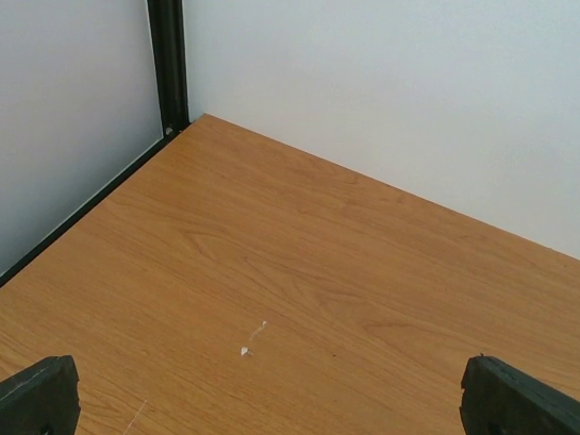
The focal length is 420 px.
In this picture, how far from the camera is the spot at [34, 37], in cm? 36.8 cm
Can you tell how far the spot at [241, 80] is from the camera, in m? 0.529 m
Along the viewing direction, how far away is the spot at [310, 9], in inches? 17.2 in
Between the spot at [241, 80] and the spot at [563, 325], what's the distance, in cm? 44.9 cm
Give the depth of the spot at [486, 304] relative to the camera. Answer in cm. 42.6 cm
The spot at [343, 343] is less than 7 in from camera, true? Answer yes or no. No
